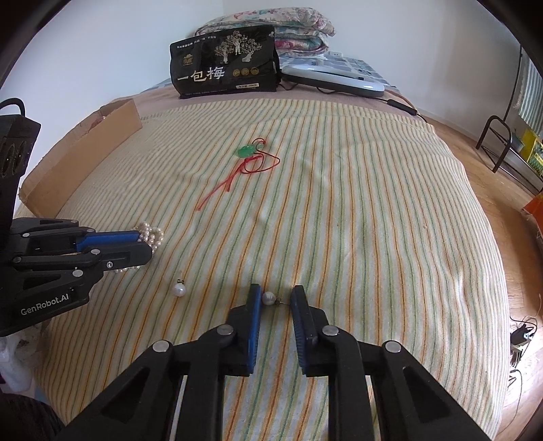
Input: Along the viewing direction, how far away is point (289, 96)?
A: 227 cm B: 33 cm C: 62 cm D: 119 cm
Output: B: 33 cm
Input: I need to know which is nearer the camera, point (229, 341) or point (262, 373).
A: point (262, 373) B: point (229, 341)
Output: B: point (229, 341)
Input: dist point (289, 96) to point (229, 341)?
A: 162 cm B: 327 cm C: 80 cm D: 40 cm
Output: D: 40 cm
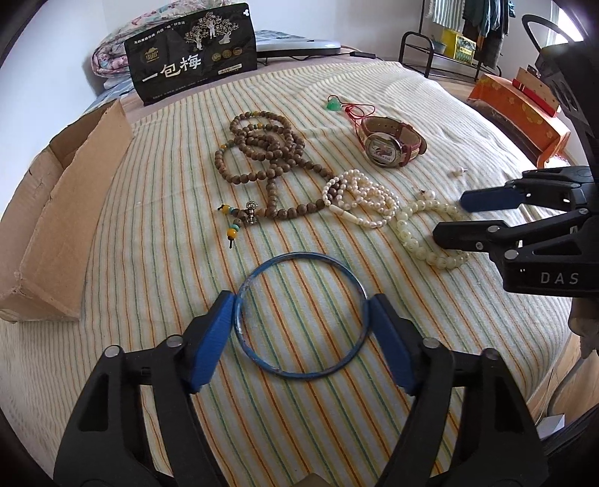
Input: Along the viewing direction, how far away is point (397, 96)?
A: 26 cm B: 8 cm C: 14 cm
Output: A: 26 cm
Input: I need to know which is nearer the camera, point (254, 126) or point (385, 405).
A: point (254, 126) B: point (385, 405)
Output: B: point (385, 405)
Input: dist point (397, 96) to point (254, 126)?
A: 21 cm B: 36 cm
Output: A: 21 cm
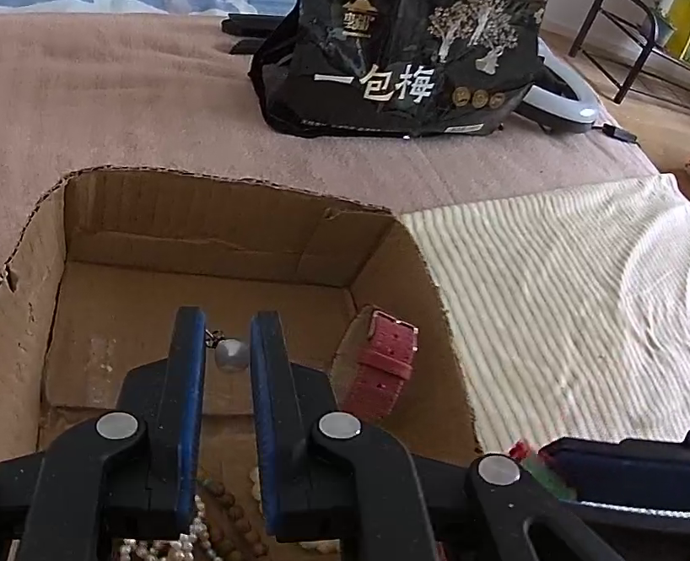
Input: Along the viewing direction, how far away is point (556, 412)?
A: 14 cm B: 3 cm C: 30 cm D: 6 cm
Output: C: 30 cm
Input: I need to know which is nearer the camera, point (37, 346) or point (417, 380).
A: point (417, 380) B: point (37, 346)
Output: B: point (37, 346)
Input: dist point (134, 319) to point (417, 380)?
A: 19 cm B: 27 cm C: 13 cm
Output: C: 13 cm
